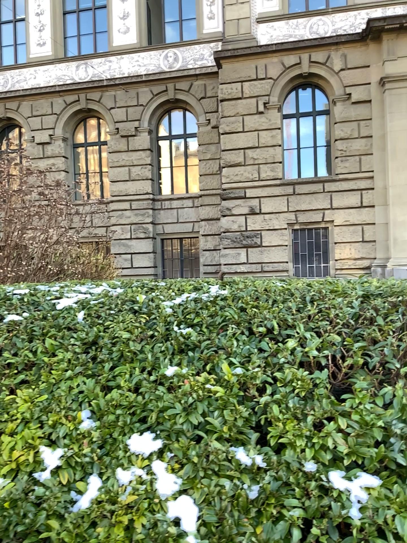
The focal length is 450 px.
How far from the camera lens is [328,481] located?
5.39 feet

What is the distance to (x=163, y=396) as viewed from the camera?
2.07m

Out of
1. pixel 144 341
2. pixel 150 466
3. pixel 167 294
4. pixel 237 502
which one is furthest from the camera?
pixel 167 294

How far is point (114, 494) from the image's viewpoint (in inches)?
66.8

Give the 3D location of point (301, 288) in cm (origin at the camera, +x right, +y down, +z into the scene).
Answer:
(67, 16, 308)

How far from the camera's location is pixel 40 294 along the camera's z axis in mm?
3139

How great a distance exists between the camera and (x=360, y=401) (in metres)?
1.91

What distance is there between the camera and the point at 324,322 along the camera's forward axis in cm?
246

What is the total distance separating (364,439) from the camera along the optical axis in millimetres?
1754

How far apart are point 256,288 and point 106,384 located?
1.37 m

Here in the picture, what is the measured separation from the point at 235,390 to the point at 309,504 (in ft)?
1.97

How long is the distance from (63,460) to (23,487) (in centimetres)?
17

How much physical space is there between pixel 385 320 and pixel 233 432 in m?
1.09

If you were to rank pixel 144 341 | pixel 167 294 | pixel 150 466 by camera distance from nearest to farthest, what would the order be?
pixel 150 466 < pixel 144 341 < pixel 167 294

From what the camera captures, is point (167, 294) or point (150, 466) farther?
point (167, 294)

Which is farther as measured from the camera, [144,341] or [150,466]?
[144,341]

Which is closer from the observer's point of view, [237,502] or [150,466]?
[237,502]

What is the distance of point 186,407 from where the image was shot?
6.58 ft

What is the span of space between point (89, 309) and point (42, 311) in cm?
30

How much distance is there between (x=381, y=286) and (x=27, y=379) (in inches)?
85.3

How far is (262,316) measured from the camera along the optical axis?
257cm

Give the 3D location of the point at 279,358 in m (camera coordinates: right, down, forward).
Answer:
(0.38, 0.46, 2.23)

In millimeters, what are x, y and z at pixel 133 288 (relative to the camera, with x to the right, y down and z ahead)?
(-499, 166, 3248)
